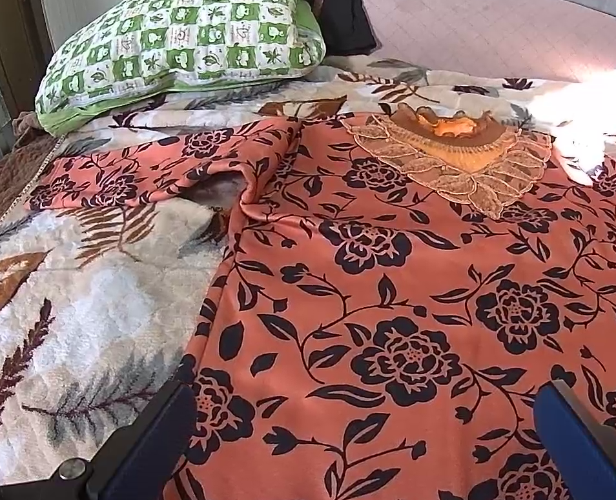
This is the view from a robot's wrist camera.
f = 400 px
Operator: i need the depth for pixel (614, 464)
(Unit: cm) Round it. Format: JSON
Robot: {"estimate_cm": 6}
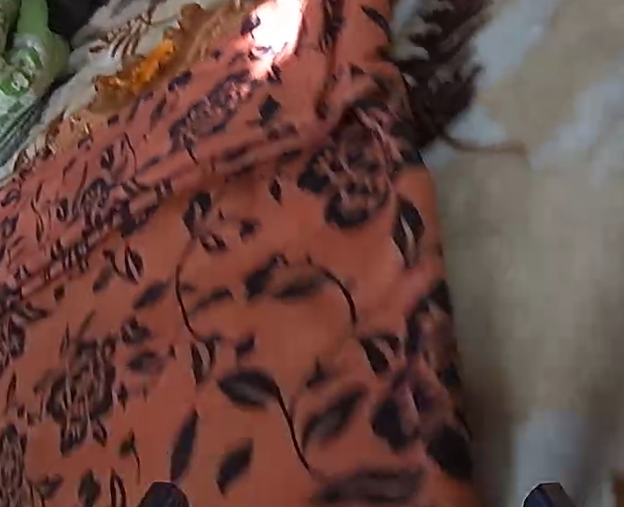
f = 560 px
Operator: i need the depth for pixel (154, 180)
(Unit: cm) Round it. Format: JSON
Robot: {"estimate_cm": 34}
